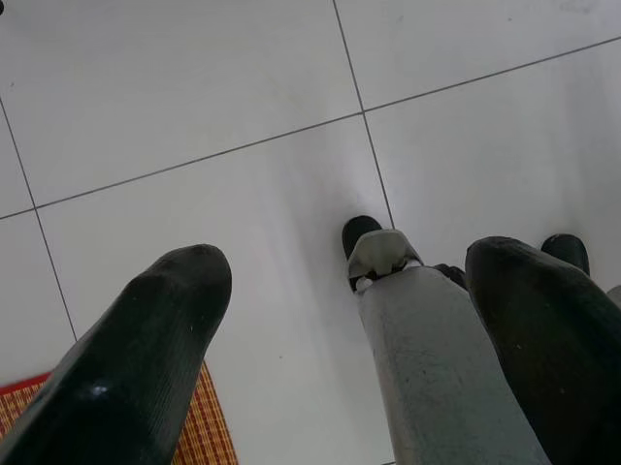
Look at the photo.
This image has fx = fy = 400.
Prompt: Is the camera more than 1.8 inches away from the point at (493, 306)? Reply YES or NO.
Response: YES.

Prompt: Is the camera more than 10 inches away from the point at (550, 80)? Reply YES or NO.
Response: YES.

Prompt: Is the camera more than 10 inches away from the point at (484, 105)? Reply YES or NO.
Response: YES.

